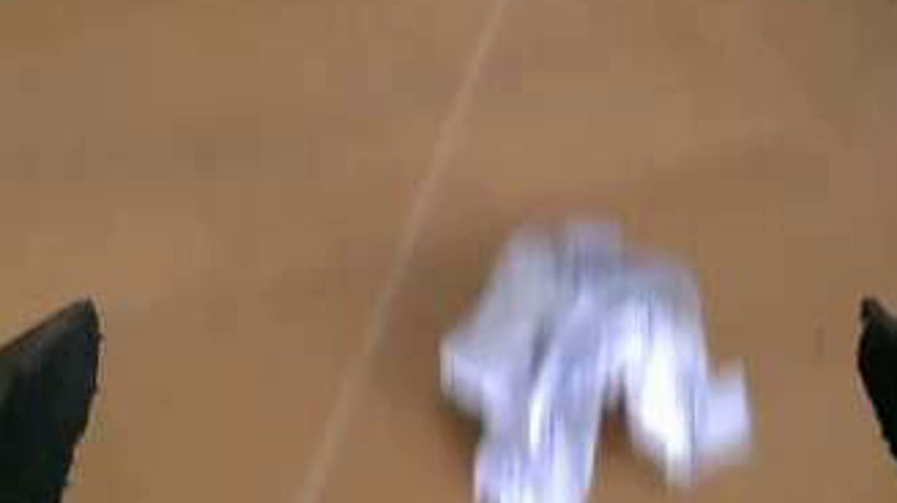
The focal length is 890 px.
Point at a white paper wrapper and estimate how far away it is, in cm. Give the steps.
Position in the image: (583, 323)
Edge pixels: (486, 434), (698, 303)
Span in pixels = √((698 - 486)² + (434 - 303)²) = 249 px
True span ≈ 10.9 cm
Distance = focal length × true span / span in pixels = 890 × 10.9 / 249 = 39.0 cm
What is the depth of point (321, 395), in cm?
42.4
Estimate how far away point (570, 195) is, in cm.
51.9
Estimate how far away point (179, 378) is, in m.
0.41
